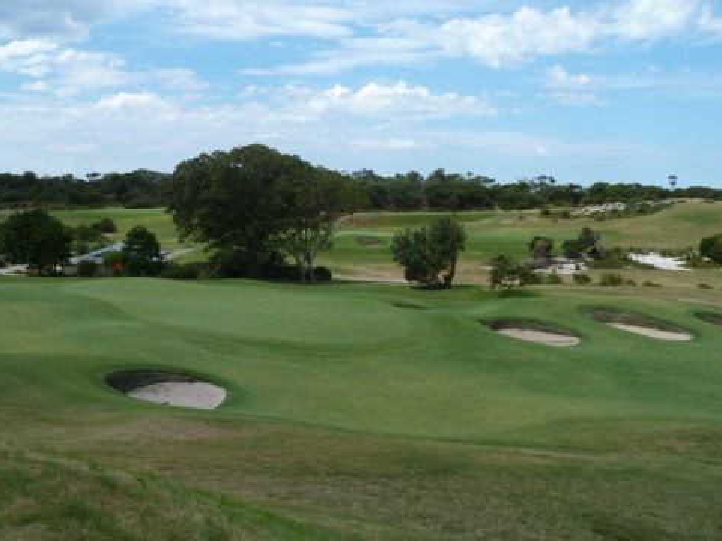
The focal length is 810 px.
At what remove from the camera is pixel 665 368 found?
28.5m

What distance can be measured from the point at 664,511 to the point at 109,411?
1226cm

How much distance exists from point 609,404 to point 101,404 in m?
14.1

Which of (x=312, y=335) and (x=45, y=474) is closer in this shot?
(x=45, y=474)

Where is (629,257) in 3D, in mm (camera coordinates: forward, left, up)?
(76741, -25334, 1207)

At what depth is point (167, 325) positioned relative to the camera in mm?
29248

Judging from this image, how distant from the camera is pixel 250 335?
2906 cm

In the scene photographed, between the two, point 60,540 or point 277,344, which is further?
point 277,344

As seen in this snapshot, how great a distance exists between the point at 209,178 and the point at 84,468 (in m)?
54.3

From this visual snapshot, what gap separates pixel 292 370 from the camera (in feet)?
83.7

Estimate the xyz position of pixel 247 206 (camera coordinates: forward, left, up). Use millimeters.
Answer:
(63919, 8972, 5048)

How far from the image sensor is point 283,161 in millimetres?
64820

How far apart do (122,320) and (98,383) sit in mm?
8379

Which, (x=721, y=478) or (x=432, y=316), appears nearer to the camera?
(x=721, y=478)

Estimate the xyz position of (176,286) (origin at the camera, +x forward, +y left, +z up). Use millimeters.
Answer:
(42037, 9580, -821)

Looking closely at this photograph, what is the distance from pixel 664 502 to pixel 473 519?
4062 mm

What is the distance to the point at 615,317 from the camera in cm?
3818

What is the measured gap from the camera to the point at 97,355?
23741 mm

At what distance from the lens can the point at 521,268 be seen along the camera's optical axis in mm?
47402

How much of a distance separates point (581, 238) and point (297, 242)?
2818cm

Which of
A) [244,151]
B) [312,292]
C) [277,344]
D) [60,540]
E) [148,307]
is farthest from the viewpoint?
[244,151]

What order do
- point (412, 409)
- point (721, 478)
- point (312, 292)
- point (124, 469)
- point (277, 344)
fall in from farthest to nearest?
point (312, 292), point (277, 344), point (412, 409), point (721, 478), point (124, 469)

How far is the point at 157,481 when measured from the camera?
1116cm
